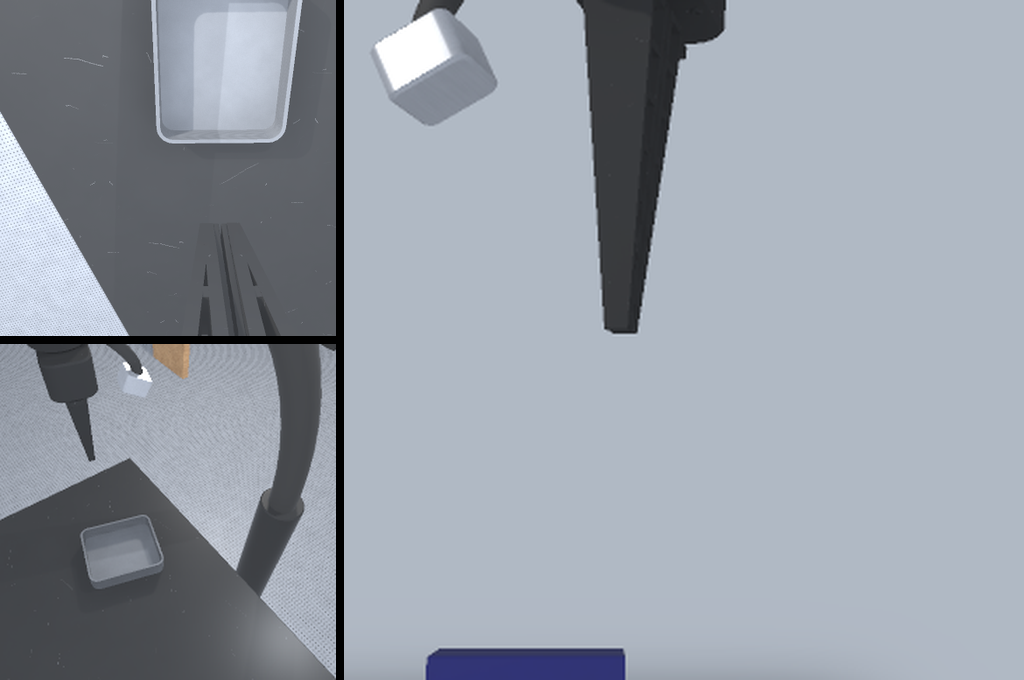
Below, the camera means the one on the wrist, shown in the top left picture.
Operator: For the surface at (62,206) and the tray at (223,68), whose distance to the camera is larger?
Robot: The surface at (62,206)
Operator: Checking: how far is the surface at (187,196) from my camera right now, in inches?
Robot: 14.5 in
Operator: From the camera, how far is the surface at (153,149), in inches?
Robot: 13.7 in
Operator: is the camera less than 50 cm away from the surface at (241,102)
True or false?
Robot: True
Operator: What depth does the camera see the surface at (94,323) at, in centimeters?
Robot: 180.4 cm
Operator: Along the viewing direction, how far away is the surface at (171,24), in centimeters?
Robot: 29.4 cm
